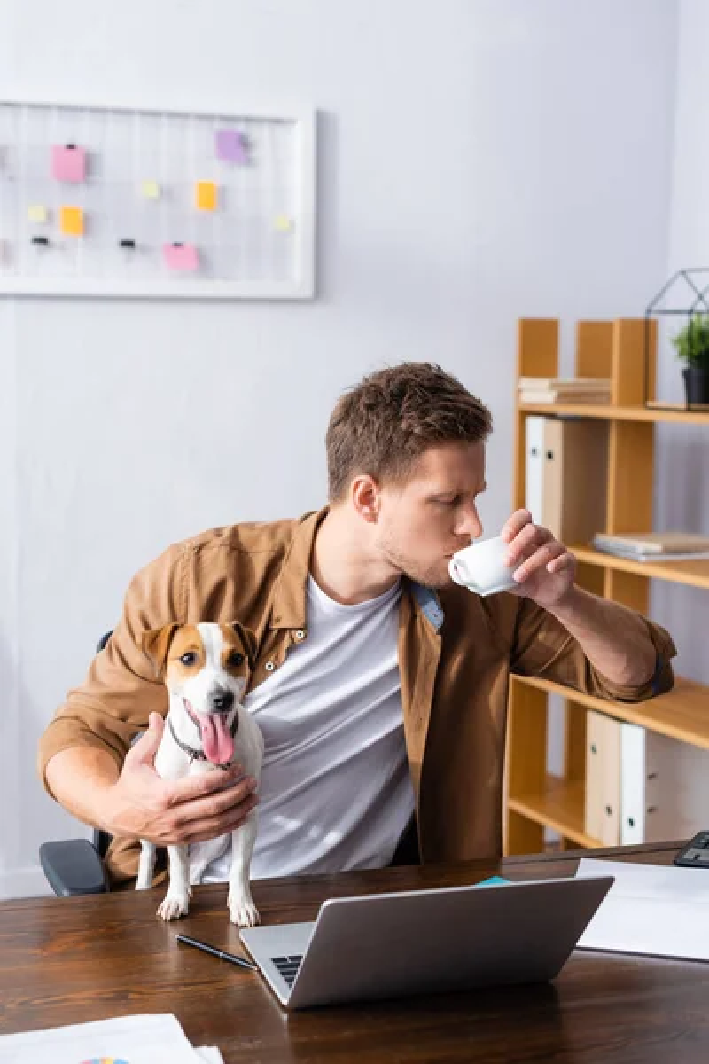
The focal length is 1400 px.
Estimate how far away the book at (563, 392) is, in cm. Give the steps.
Opposite edges: (516, 390), (610, 390)
True size parallel to the image plane ~ 22.4 cm
Size in pixels = 610 - 516 = 94 px
Distance = focal length * true size / size in pixels = 1400 * 22.4 / 94 = 333.6 cm
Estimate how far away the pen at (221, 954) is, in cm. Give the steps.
Opposite edges: (176, 937), (256, 968)
True size parallel to the image plane ~ 8.5 cm
Size in pixels = sqrt((256 - 176)**2 + (968 - 937)**2) = 86 px
Distance = focal length * true size / size in pixels = 1400 * 8.5 / 86 = 138.4 cm
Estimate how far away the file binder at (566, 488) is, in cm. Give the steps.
Opposite edges: (569, 417), (566, 544)
True size parallel to the image plane ~ 30.8 cm
Size in pixels = sqrt((569 - 566)**2 + (544 - 417)**2) = 127 px
Distance = focal length * true size / size in pixels = 1400 * 30.8 / 127 = 339.5 cm
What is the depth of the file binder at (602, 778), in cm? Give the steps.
Opposite edges: (603, 716), (602, 845)
True size parallel to the image plane ~ 29.6 cm
Size in pixels = sqrt((603 - 602)**2 + (845 - 716)**2) = 129 px
Distance = focal length * true size / size in pixels = 1400 * 29.6 / 129 = 321.2 cm
